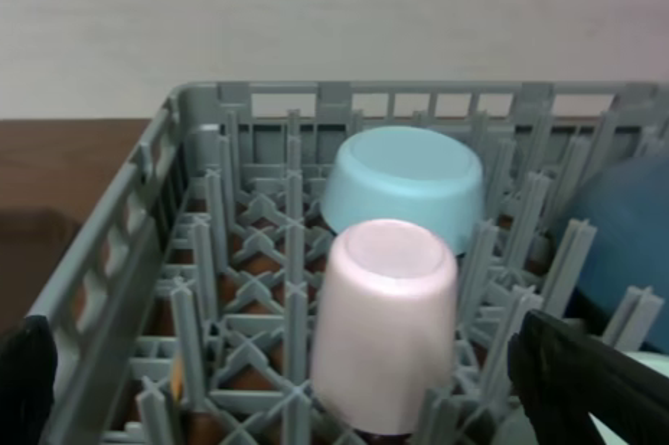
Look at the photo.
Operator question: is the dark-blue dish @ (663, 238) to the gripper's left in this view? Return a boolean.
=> false
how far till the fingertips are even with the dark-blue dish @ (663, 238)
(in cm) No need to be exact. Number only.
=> 14
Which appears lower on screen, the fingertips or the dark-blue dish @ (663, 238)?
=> the fingertips
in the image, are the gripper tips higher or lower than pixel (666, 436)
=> higher
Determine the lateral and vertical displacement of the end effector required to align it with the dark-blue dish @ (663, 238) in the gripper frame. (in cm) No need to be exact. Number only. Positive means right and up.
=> (20, -5)
